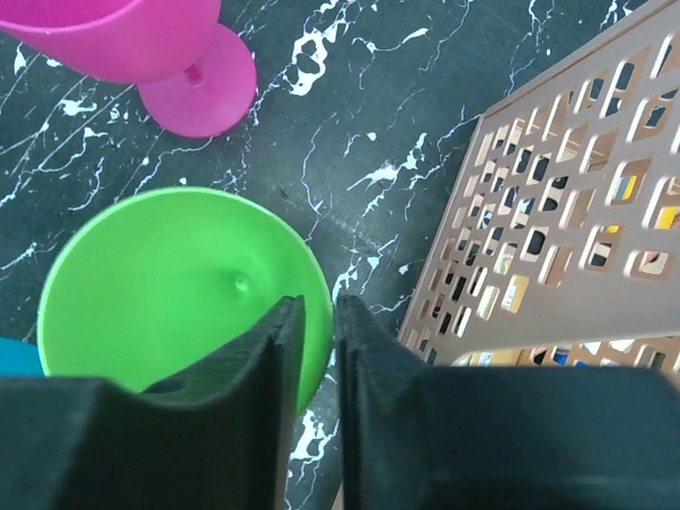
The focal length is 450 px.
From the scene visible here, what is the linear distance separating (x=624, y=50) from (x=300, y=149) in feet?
0.606

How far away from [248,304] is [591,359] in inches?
7.21

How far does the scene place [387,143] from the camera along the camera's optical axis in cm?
29.3

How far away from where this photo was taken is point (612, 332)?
0.369ft

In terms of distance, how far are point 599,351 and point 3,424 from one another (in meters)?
0.259

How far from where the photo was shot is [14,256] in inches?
11.10

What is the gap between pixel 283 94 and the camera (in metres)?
0.286

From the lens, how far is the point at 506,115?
25.1cm

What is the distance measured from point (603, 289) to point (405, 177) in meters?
0.186

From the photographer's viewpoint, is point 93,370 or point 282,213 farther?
point 282,213

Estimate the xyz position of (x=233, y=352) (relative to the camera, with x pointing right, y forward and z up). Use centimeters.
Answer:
(-2.2, 9.2, -2.0)

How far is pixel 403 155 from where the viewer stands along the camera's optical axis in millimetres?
294

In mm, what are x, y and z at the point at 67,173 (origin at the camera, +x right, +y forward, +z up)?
(-174, 281, 52)

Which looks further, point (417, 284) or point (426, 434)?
point (417, 284)

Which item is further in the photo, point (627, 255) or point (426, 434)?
point (627, 255)

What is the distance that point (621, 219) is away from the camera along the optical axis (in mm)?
125

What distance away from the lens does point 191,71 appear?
0.265 meters
